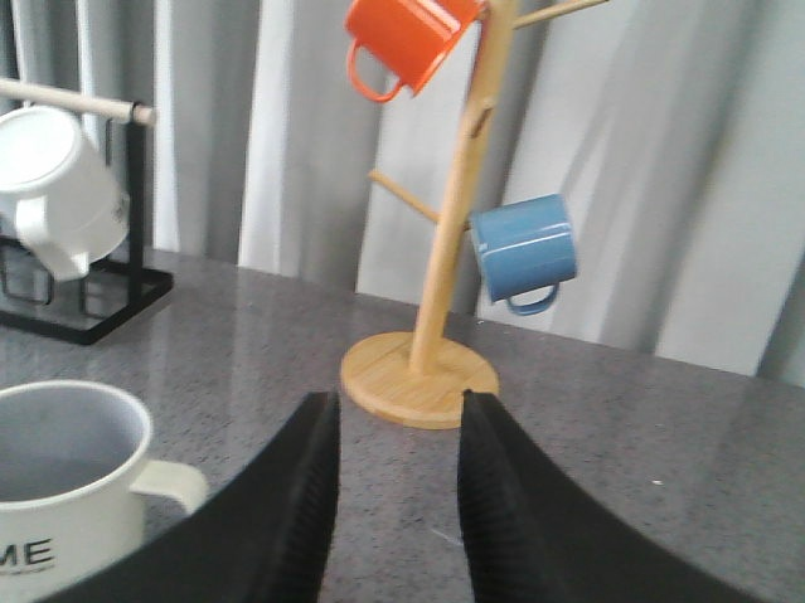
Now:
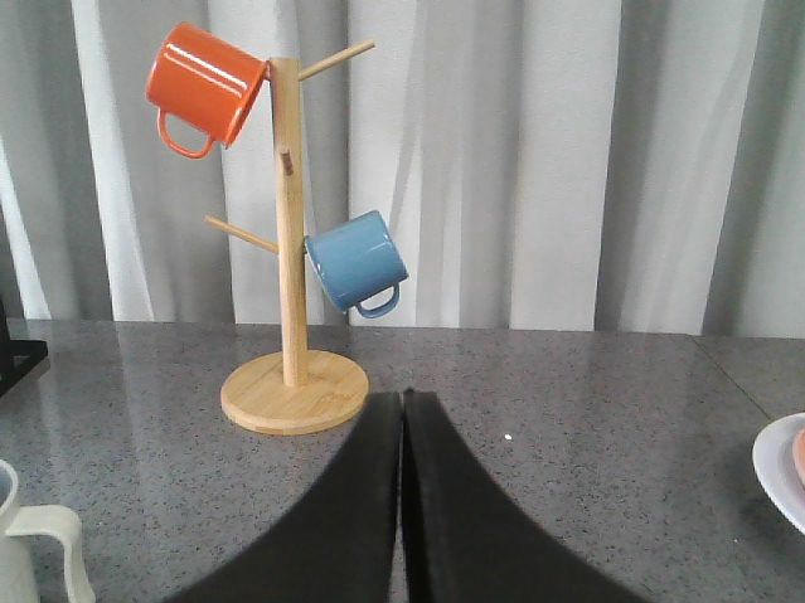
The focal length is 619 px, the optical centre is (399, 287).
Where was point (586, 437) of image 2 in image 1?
[759, 506]
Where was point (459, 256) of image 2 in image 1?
[619, 264]
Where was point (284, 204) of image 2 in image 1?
[456, 171]
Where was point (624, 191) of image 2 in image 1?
out of view
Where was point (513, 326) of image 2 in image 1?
[660, 353]
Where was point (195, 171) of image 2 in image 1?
[353, 121]
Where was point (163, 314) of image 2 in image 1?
[287, 268]
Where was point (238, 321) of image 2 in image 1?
[360, 291]
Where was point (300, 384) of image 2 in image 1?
[426, 372]
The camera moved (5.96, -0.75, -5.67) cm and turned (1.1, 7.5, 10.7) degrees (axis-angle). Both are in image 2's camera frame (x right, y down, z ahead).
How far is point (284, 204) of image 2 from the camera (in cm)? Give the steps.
In image 1: (456, 171)
Lens distortion: small
With the camera's turn undone = (456, 171) rotated by (-1.1, -7.5, -10.7) degrees = (354, 182)
Parallax in x = 354 - 284 = 70 px
Pixels from centre = 354 - 399 = -45 px
Depth = (focal length * move right - pixels from centre * move ahead) / parallax = (619 * 5.96 - (-45) * (-5.67)) / 70 = (3689.24 - 255.15) / 70 = 3434.09 / 70 = 49.1 cm
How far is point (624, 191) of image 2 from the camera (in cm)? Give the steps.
In image 1: out of view, so can't triangulate
Depth: about 66.6 cm
